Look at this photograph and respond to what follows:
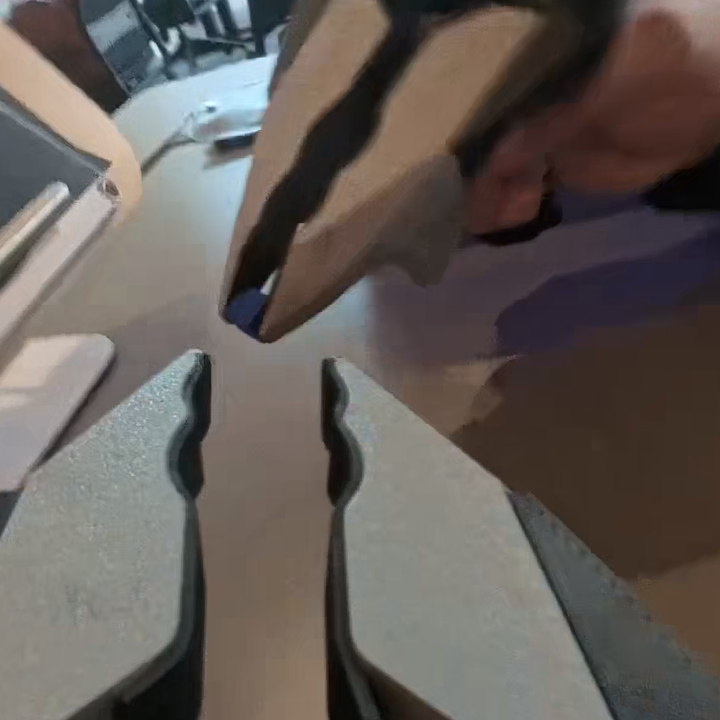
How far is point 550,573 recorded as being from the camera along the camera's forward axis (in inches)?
3.30

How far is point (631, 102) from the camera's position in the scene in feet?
0.74

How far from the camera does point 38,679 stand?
2.45 inches

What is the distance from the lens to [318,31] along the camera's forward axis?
0.20 m

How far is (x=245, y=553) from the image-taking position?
24.0 cm

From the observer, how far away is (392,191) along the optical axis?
171 mm

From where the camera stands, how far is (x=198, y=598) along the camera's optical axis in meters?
0.08

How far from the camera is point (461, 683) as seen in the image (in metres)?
0.07

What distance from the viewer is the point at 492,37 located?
0.18 m

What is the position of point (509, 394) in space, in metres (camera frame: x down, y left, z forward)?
(0.015, -0.056, 0.272)

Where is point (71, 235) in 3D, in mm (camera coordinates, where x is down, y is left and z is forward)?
(-53, 125, 279)

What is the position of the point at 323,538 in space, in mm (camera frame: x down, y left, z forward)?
(65, 15, 237)
